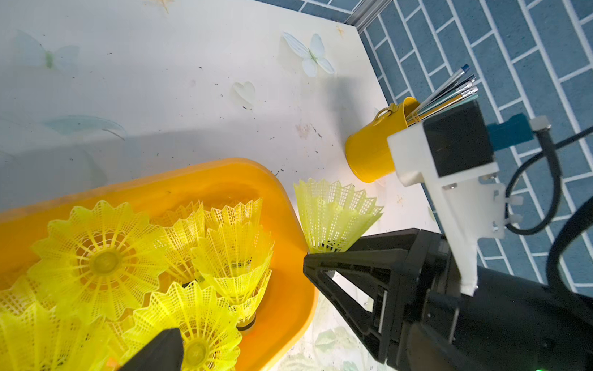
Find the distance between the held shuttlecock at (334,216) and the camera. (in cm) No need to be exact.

18 centimetres.

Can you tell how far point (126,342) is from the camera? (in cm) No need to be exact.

15 centimetres.

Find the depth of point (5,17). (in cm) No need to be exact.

21 centimetres.

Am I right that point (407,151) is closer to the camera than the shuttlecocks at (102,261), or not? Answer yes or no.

Yes.

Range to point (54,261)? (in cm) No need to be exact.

14 centimetres.

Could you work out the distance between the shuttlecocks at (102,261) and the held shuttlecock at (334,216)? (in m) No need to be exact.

0.16 metres.

